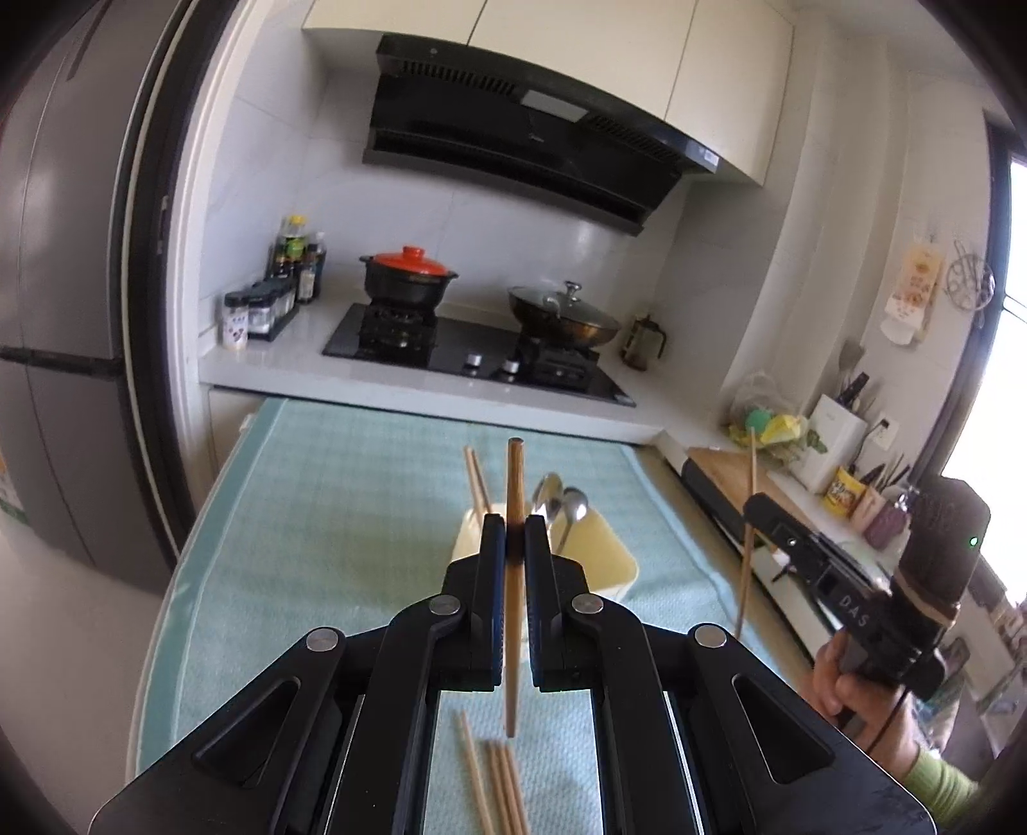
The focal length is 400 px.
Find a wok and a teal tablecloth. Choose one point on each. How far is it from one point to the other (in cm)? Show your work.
Wok: pixel (565, 315), depth ~ 90.1 cm
Teal tablecloth: pixel (347, 501), depth ~ 50.6 cm
Offset in the image plane ~ 50.5 cm
Depth offset = 90.1 - 50.6 = 39.5 cm
Distance = sqrt(offset in the image plane**2 + depth offset**2) = sqrt(50.5**2 + 39.5**2) = 64.1 cm
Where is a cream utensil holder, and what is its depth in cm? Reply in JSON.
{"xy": [607, 556], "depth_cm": 40.4}
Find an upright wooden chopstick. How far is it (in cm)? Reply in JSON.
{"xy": [514, 489], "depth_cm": 14.3}
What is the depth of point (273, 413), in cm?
61.2
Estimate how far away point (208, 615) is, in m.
0.285
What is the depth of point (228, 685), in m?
0.236
